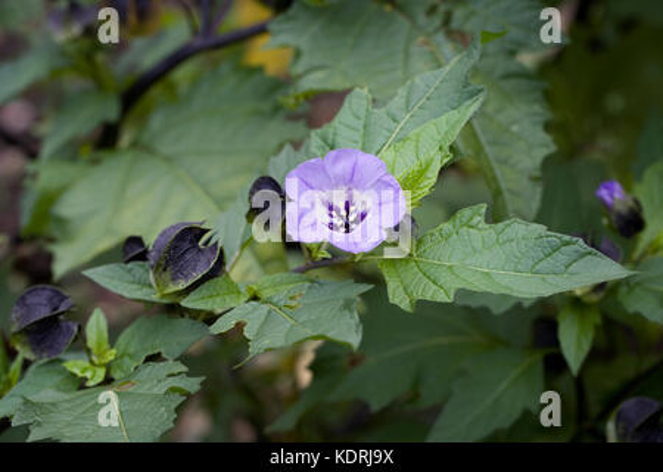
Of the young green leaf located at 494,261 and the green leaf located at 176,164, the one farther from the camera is the green leaf.
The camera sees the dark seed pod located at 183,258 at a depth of 11.9 in.
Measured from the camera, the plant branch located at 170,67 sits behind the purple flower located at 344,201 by 6.4 in.
